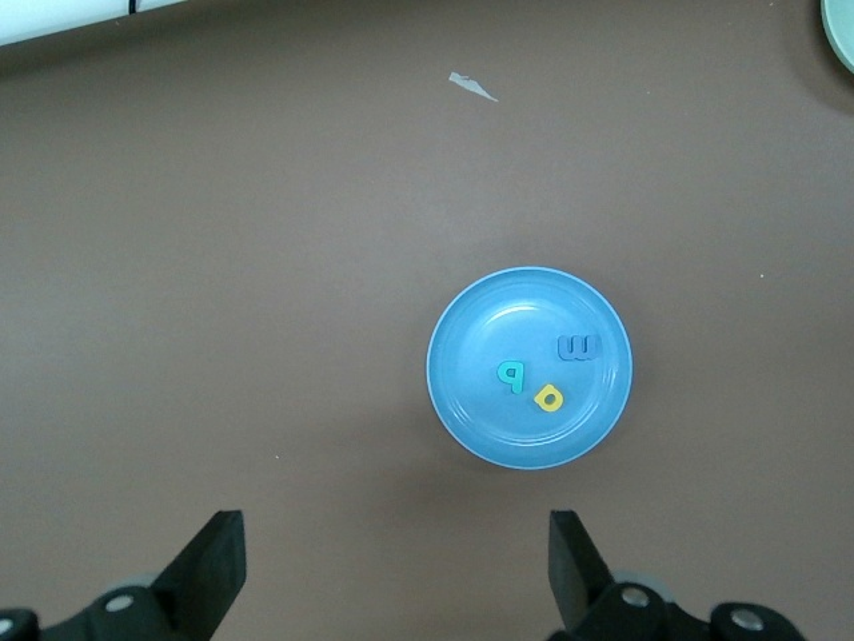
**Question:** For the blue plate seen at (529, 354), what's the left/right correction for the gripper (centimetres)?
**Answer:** From here, 10.8 cm right.

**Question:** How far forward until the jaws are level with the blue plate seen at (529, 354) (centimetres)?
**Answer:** Looks like 35.6 cm.

